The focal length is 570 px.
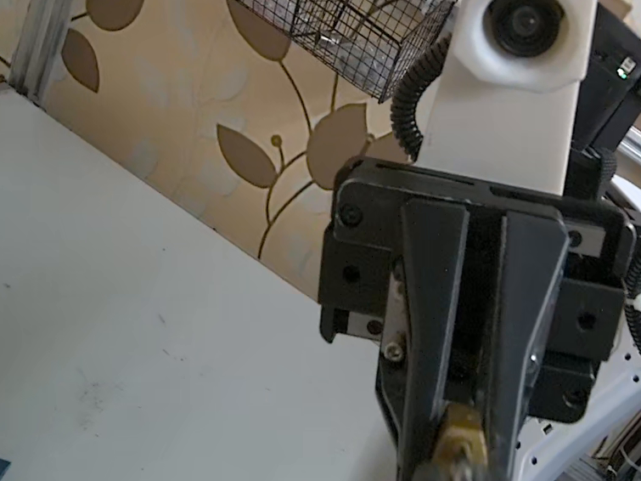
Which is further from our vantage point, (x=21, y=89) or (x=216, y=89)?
(x=21, y=89)

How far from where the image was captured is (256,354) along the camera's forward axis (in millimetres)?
715

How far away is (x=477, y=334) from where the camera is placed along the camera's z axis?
15.4 cm

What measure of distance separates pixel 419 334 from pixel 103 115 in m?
0.90

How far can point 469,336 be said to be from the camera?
0.15 m

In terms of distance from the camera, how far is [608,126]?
0.24m

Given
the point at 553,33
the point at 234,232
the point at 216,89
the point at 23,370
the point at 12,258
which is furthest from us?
the point at 234,232

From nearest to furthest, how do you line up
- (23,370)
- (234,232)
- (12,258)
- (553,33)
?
1. (553,33)
2. (23,370)
3. (12,258)
4. (234,232)

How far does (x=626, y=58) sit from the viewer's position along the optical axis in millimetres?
216

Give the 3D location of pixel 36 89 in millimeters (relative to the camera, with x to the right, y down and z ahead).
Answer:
(-399, -215, 954)

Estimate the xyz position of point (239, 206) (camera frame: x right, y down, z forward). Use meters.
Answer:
(-0.109, -0.051, 0.911)

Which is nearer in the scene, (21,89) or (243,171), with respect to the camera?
(243,171)

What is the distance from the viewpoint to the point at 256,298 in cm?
78.5

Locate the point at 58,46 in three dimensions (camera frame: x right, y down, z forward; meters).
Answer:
(-0.365, -0.271, 0.928)

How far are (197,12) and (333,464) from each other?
578 millimetres

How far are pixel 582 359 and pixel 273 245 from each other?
744 mm

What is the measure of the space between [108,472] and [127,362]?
112mm

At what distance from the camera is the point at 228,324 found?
73.4 centimetres

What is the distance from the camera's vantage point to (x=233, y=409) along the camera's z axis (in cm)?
65.0

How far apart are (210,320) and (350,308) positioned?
1.787ft

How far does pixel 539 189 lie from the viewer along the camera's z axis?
7.09 inches

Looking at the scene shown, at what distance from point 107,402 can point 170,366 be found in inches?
2.67

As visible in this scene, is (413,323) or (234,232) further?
(234,232)
